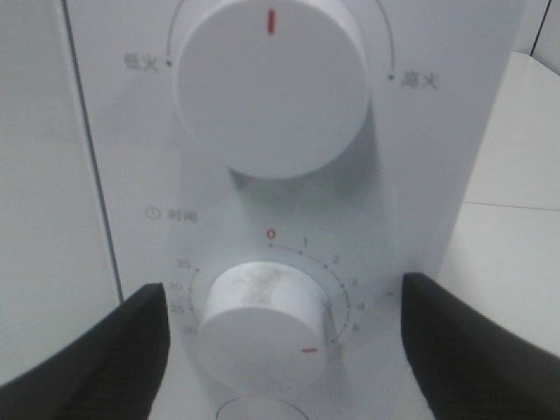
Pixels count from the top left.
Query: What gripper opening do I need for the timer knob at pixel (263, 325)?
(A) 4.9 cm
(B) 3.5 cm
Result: (B) 3.5 cm
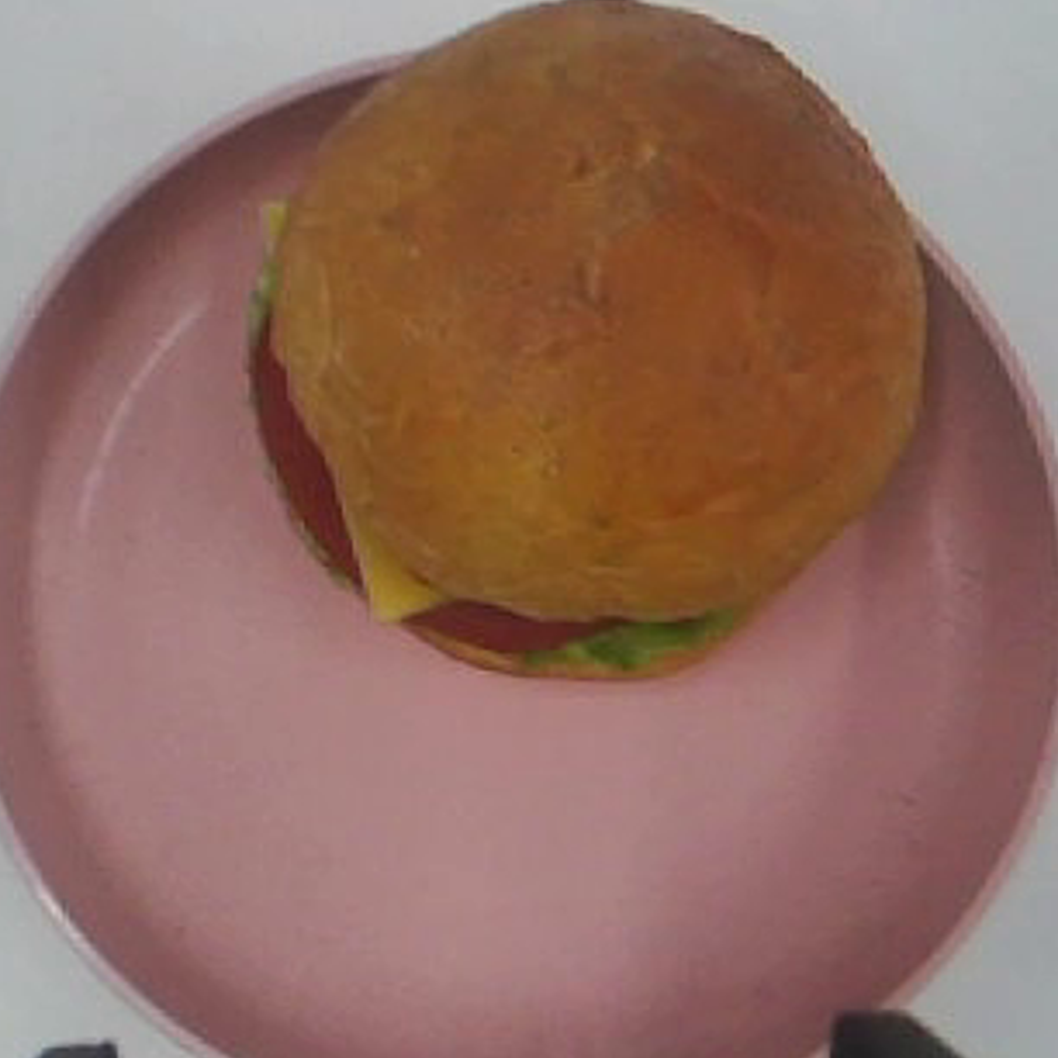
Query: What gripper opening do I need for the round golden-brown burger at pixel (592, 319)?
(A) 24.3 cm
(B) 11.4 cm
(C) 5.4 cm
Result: (B) 11.4 cm
